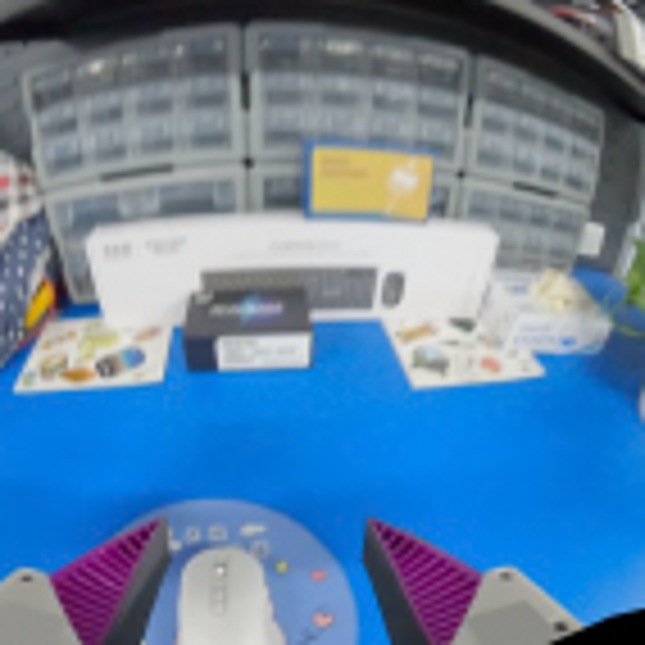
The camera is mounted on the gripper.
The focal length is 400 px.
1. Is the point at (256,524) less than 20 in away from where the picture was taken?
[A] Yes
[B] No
[A]
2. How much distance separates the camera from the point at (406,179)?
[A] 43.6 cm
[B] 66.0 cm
[A]
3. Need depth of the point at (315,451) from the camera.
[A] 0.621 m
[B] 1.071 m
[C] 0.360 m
[C]
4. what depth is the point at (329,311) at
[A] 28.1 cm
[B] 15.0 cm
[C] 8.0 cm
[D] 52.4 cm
[D]
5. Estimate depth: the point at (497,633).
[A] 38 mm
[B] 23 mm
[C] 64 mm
[C]
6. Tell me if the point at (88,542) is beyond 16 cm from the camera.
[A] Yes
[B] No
[A]
